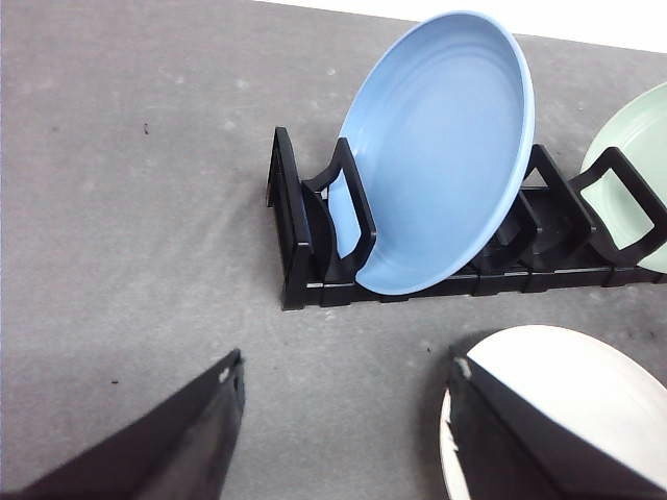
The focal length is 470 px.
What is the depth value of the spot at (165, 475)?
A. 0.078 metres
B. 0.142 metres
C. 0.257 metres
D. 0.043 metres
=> A
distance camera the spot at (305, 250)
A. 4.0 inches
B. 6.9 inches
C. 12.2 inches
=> C
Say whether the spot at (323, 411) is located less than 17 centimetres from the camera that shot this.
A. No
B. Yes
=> A
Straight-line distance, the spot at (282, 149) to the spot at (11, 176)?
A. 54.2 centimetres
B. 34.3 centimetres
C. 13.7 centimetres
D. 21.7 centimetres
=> D
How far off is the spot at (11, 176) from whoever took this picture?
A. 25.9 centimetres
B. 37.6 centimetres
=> B
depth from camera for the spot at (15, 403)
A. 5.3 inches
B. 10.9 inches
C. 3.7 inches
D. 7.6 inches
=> B
